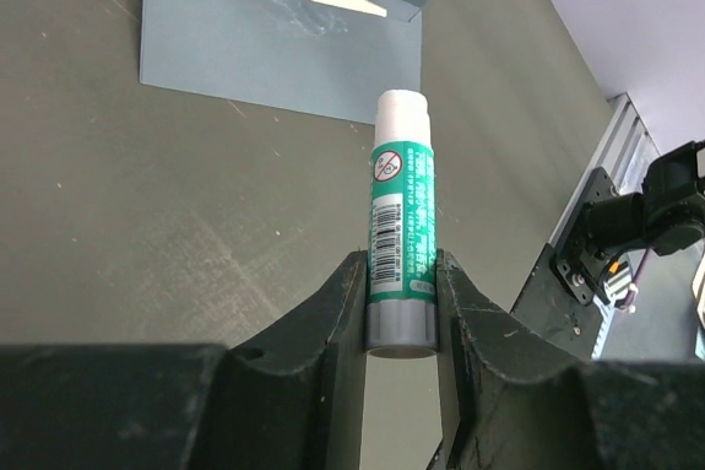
- the green-and-white glue stick at (401, 330) camera range: 11.6 cm
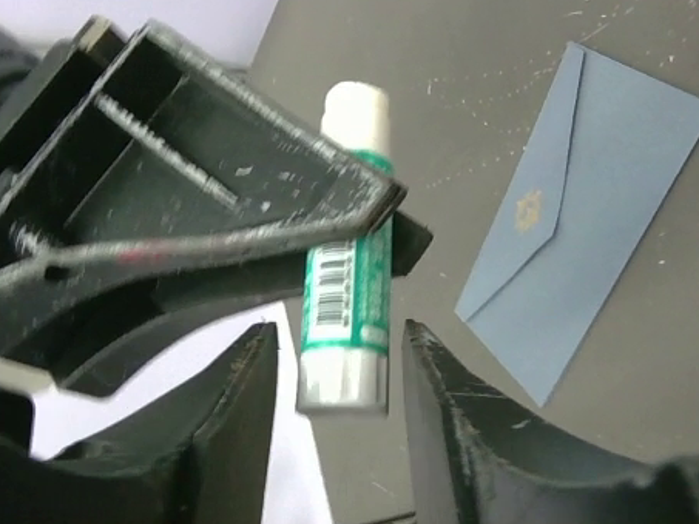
- the blue-grey envelope at (614, 133) camera range: 35.8 cm
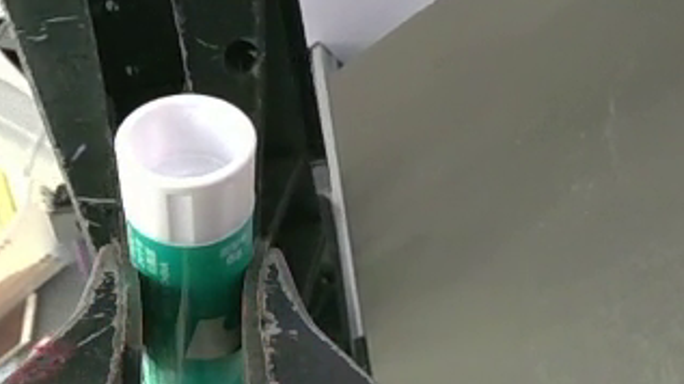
- the small translucent white cap at (186, 147) camera range: 12.1 cm
